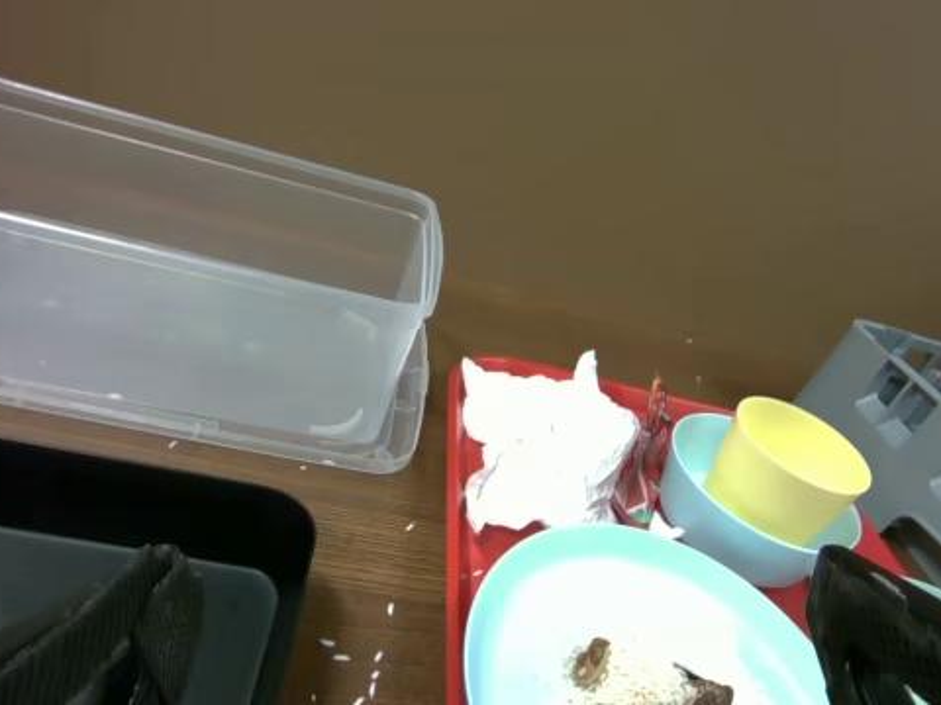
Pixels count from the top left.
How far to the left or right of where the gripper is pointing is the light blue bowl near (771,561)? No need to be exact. Around 144 mm right.
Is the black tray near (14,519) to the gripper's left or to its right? left
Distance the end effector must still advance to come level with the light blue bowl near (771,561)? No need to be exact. That'd be 187 mm.
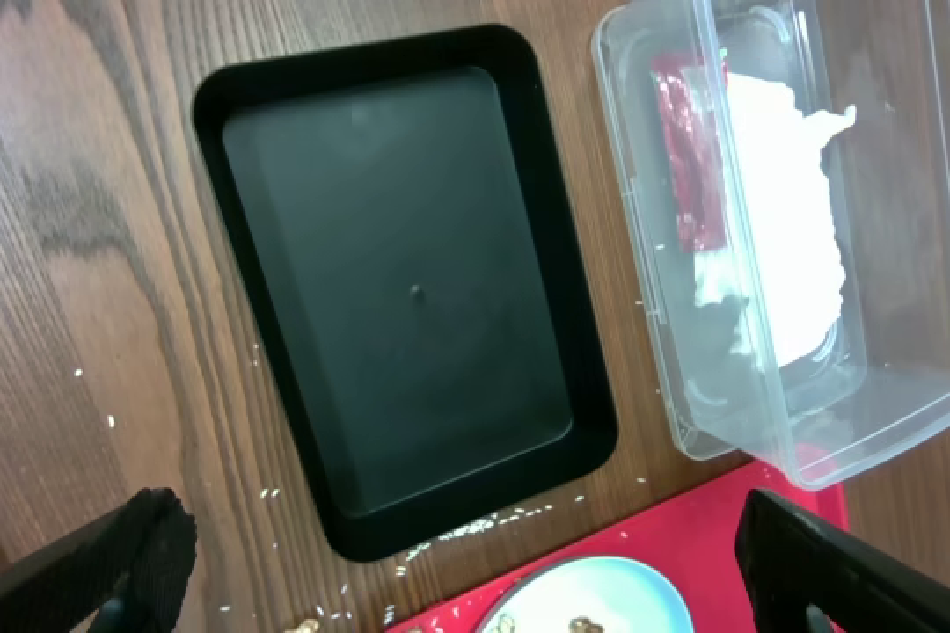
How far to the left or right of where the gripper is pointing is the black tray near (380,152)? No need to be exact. Around 50 mm left.
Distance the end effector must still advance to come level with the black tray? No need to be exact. That'd be 277 mm.
